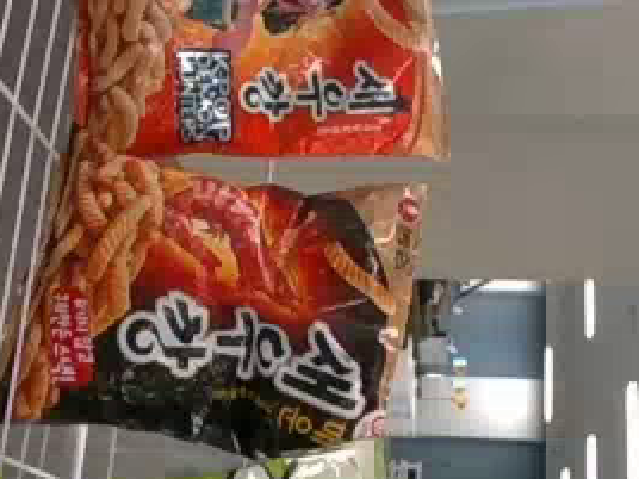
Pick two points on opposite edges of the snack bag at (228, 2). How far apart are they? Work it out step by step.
Actual size ≈ 19.3 cm
Edge pixels: (78, 2), (426, 4)
Apparent size = sqrt((426 - 78)^2 + (4 - 2)^2) = 348 px
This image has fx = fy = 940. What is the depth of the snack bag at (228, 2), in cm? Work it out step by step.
Distance from the camera = focal length * actual size / apparent size = 940 * 19.3 / 348 = 52.1 cm
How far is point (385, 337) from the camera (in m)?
0.475
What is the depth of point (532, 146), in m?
1.748
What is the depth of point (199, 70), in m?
0.517
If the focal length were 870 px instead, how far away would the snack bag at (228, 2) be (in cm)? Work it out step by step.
Distance from the camera = focal length * actual size / apparent size = 870 * 19.3 / 348 = 48.2 cm
